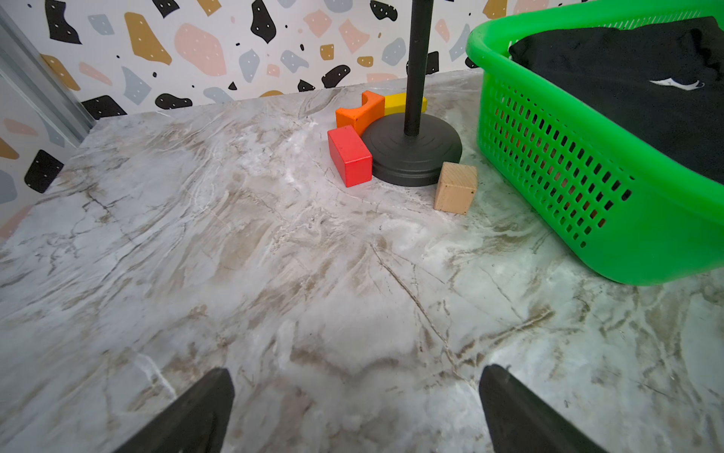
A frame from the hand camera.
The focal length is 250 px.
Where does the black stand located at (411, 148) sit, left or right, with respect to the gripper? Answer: Right.
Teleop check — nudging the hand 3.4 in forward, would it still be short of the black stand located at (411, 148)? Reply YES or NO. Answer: YES.
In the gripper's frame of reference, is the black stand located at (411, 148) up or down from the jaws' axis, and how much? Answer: 1.7 in up.
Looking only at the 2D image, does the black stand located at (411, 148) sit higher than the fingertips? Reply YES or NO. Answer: YES.
